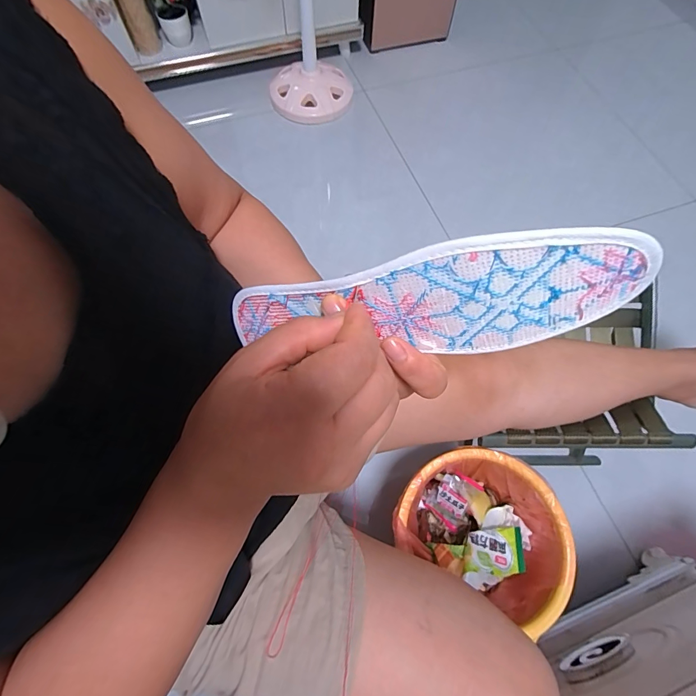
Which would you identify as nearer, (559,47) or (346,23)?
(346,23)

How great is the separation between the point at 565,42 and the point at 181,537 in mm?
1992

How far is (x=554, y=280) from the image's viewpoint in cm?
18.3

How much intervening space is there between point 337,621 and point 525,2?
2.123 meters

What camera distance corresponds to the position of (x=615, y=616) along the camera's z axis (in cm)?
61.7

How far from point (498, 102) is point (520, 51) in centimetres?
26.9

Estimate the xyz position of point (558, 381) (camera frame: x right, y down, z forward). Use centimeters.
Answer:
(31.9, 5.1, 57.5)

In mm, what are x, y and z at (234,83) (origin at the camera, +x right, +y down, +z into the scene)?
(-373, -869, 1248)

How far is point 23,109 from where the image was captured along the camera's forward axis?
18.0 centimetres

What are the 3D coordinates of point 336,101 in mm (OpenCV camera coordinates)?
(-39, -810, 1245)

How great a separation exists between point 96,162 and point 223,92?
130.6 centimetres

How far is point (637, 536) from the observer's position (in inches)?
31.40

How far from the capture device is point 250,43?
4.001ft

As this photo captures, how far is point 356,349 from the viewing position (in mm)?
162

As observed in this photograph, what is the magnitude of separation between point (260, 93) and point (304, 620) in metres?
1.437

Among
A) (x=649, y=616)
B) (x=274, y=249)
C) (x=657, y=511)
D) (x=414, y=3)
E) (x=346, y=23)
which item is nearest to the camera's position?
(x=274, y=249)

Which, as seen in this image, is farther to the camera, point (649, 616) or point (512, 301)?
point (649, 616)

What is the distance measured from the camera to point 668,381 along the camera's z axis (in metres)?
0.610

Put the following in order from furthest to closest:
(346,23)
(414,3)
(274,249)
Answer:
(414,3) > (346,23) > (274,249)

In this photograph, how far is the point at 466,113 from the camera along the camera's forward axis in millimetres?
1321

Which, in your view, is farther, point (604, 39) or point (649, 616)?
point (604, 39)

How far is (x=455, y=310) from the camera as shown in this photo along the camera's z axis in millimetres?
207

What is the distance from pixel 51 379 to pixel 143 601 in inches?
4.88
